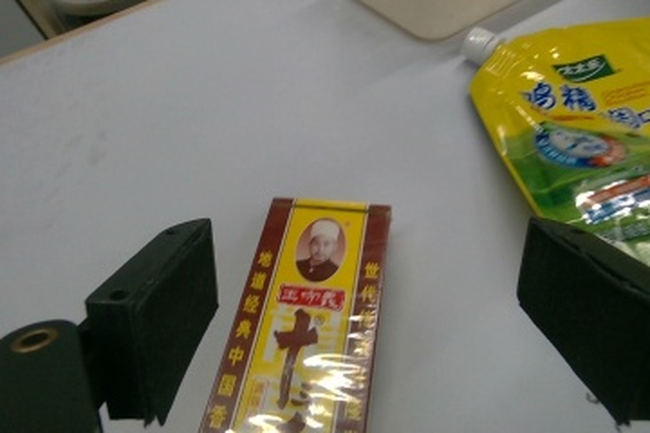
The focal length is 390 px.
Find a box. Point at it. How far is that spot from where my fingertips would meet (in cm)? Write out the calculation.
Where the fingertips would meet: pixel (358, 242), depth ≈ 11.4 cm
Box: pixel (291, 385), depth ≈ 14.3 cm
Forward = object depth - fingertip depth = 14.3 - 11.4 = 2.9 cm
Right of the fingertips ≈ -2.2 cm
Down from the fingertips ≈ 5.4 cm
Total distance = √(forward² + right² + down²) = √(2.9² + (-2.2)² + 5.4²) = 6.5 cm
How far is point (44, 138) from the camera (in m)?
0.28
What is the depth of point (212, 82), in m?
0.30
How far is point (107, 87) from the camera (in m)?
0.31
